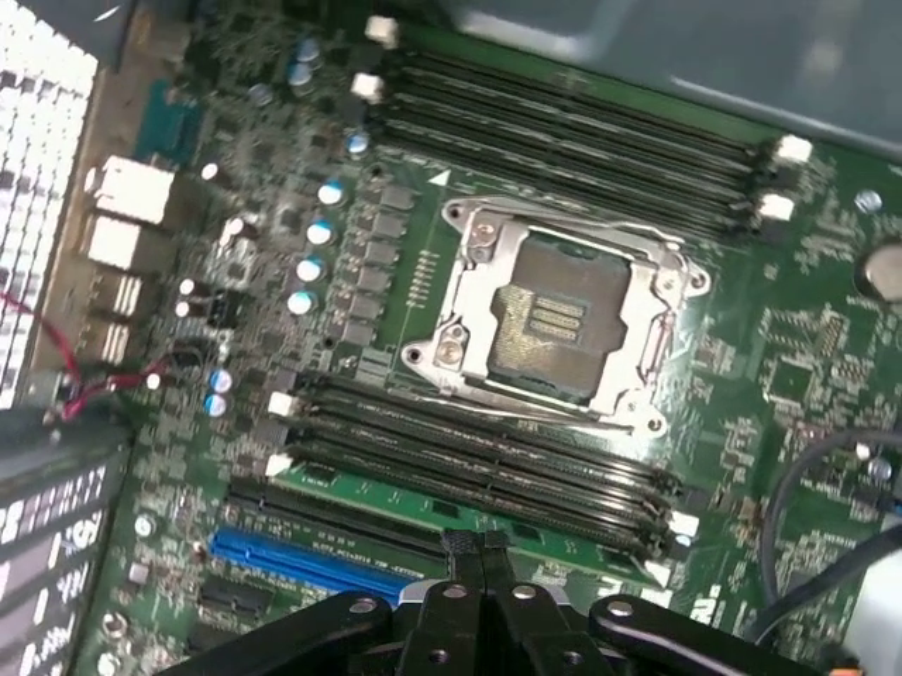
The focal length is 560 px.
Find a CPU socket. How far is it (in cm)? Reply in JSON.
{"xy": [561, 303], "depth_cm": 20.6}
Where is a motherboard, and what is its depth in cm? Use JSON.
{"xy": [489, 288], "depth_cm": 20.1}
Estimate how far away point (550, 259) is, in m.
0.205
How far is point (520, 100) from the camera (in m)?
0.204
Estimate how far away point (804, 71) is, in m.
0.173
